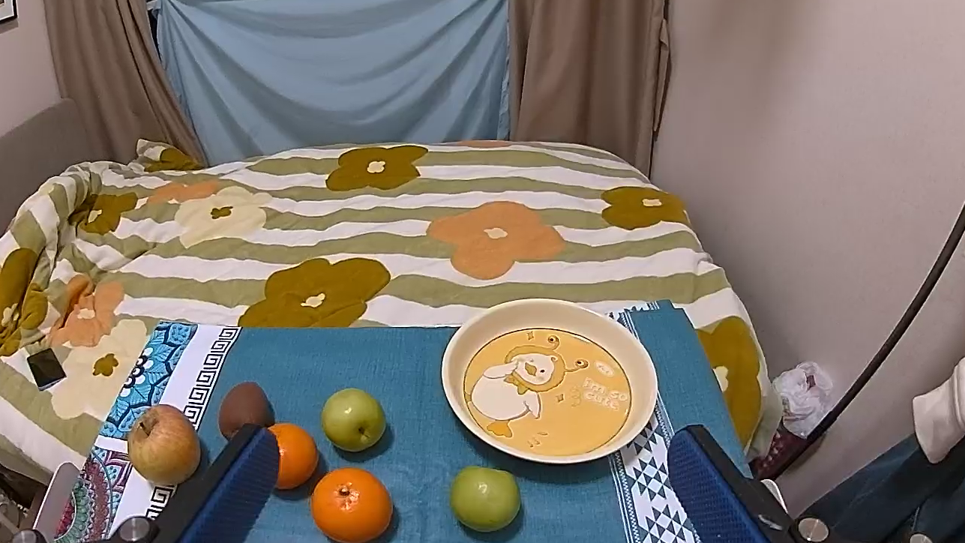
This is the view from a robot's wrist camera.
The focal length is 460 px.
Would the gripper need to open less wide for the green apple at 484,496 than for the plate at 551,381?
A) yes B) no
A
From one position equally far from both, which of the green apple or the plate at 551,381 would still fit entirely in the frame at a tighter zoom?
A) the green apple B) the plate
A
